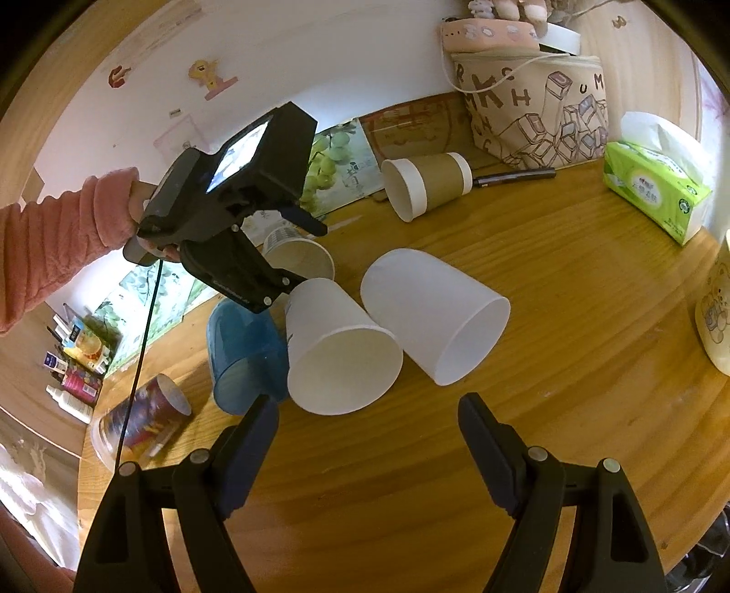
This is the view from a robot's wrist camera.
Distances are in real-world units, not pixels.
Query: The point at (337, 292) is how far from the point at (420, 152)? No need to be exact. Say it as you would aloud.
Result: Thirty-one centimetres.
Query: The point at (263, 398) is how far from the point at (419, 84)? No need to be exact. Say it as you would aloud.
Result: Forty-two centimetres.
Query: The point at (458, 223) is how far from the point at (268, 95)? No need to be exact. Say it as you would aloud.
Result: Thirty centimetres.
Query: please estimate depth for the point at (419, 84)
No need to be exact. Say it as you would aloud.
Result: Twenty-nine centimetres.
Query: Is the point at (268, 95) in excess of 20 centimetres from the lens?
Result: Yes.
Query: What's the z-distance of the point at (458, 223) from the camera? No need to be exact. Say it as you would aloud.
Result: Twenty-seven centimetres.
